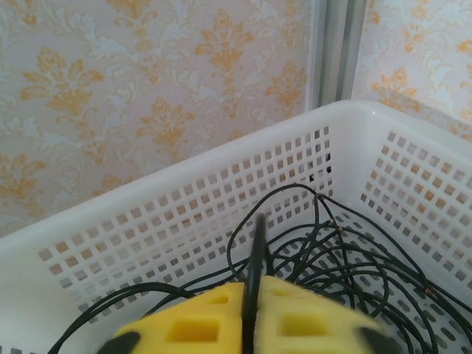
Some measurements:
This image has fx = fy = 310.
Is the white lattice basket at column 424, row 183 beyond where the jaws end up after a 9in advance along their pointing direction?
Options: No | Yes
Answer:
No
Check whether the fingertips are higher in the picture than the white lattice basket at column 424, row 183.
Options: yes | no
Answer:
no
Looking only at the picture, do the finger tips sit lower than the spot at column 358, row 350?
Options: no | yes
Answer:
no
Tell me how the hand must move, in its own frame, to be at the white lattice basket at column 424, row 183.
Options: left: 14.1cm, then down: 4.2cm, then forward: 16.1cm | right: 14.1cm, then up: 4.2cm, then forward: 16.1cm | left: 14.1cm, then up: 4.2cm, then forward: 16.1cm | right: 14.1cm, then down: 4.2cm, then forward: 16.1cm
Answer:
right: 14.1cm, then down: 4.2cm, then forward: 16.1cm
